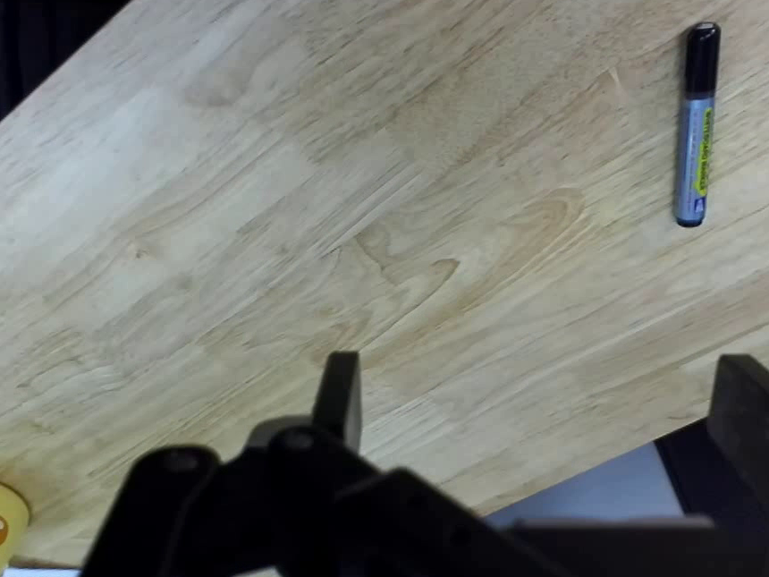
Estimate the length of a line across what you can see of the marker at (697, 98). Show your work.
True span ≈ 12.7 cm
Edge pixels: (688, 226), (704, 22)
Span in the image = √((704 − 688)² + (226 − 22)²) = 205 px
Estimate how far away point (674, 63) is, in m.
0.389
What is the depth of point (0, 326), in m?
0.489
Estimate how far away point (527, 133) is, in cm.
41.2
